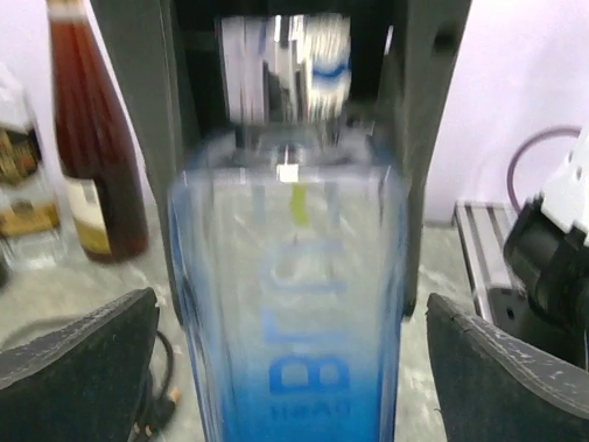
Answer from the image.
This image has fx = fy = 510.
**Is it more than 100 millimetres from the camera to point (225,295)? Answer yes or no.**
yes

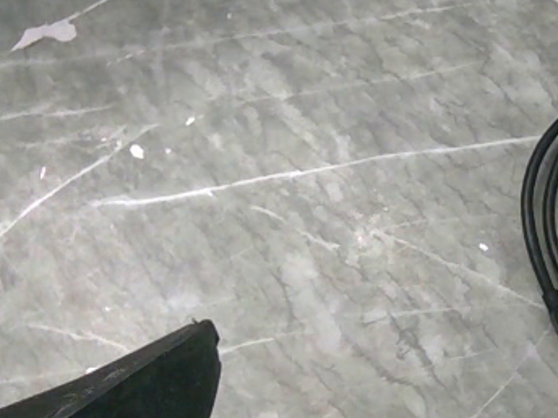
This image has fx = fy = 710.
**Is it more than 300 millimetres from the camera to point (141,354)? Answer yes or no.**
no

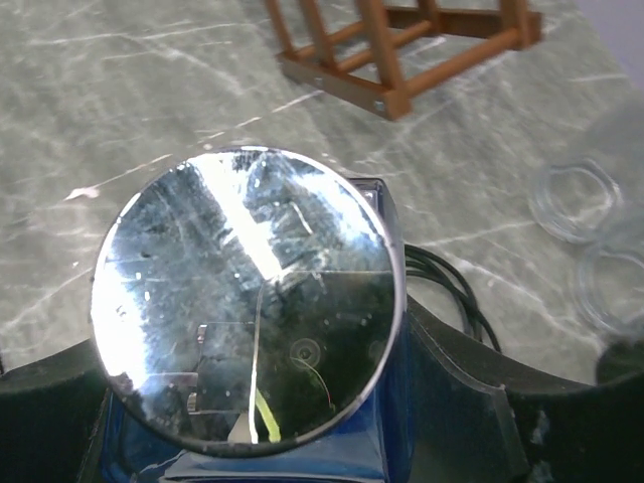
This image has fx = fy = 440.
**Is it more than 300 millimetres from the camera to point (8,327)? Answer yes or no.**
yes

